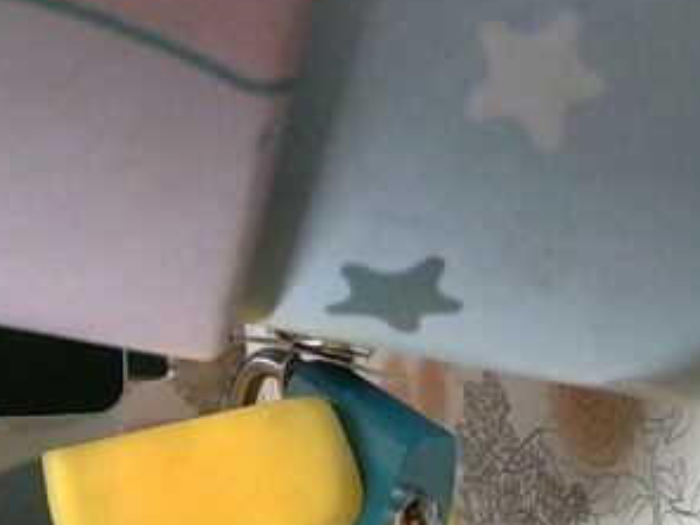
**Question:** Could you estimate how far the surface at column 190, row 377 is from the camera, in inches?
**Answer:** 30.2 inches

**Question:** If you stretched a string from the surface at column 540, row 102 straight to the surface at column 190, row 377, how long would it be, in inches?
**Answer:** 28.8 inches

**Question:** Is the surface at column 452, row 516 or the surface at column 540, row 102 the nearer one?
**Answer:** The surface at column 540, row 102

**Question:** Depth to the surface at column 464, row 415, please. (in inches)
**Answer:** 10.8 inches

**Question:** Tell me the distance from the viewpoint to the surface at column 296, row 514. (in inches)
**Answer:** 4.2 inches

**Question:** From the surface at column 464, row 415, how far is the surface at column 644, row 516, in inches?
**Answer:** 3.9 inches

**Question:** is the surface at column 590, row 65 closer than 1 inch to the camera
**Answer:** No

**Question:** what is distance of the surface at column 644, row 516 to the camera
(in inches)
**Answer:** 7.0 inches

